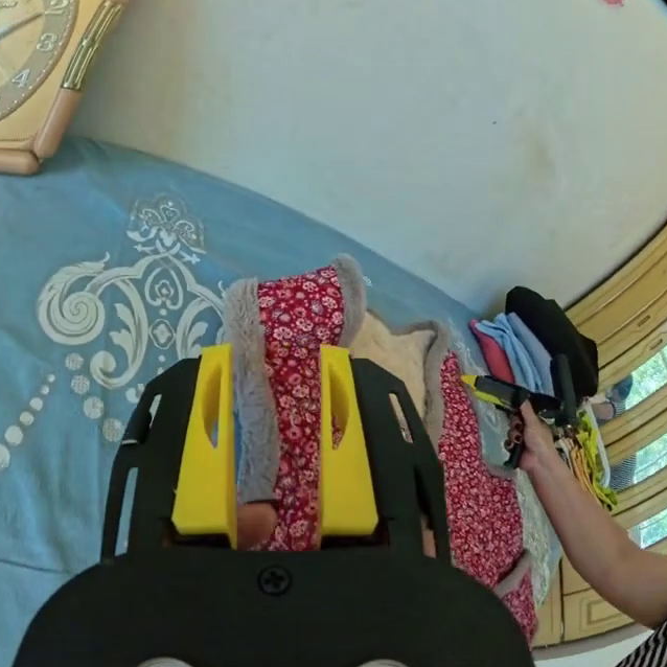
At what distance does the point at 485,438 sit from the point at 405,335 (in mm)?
330

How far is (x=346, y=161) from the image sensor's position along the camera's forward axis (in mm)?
517

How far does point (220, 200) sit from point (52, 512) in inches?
18.19

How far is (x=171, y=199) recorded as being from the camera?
1.163 ft

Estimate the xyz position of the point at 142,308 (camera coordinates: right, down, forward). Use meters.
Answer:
(-0.181, -0.027, 0.243)

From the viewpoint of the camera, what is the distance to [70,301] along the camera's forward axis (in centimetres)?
19.4

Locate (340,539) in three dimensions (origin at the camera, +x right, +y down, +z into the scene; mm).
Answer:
(4, 48, 59)

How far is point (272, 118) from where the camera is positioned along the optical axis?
0.41 meters

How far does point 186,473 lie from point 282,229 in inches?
18.91

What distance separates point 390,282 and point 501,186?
1.282ft

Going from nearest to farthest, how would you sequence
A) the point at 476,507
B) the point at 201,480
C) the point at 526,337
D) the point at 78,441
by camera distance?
the point at 201,480 < the point at 78,441 < the point at 476,507 < the point at 526,337

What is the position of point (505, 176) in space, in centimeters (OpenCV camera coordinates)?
(43.2, -38.2, 61.1)

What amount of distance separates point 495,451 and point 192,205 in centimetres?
78.3

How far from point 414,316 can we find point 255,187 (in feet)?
1.40

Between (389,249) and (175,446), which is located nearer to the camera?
(175,446)

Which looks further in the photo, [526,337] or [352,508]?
[526,337]

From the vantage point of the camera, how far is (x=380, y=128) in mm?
473

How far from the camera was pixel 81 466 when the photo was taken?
5.56 inches

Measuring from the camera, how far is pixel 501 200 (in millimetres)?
672

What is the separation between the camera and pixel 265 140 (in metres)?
0.44

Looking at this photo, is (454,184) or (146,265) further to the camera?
(454,184)

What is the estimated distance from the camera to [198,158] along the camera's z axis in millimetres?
426

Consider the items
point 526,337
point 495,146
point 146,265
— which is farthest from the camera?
point 526,337
